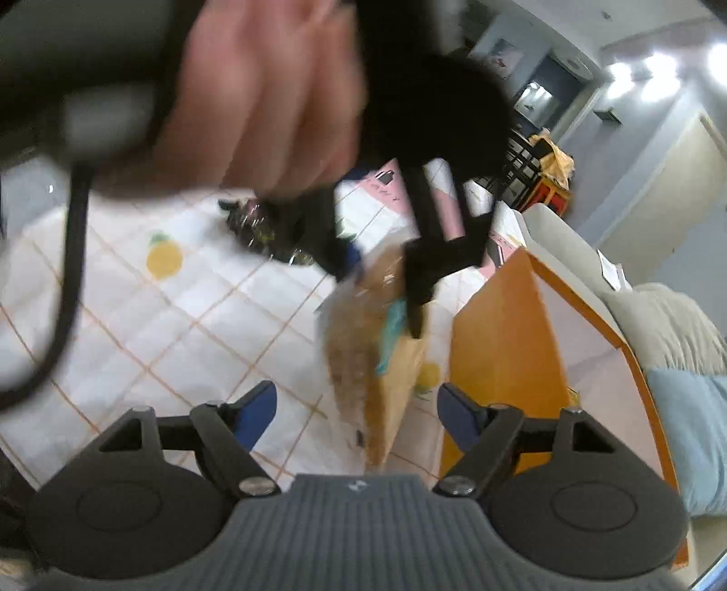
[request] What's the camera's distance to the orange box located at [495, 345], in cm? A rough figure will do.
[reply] about 26 centimeters
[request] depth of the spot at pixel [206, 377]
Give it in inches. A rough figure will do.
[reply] about 8 inches
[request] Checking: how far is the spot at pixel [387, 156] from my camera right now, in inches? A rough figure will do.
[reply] about 5 inches
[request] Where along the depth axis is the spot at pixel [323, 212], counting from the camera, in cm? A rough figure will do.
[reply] about 15 centimeters
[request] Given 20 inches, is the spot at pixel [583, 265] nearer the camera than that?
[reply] no
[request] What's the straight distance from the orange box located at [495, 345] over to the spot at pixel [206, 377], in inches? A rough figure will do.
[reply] about 9 inches
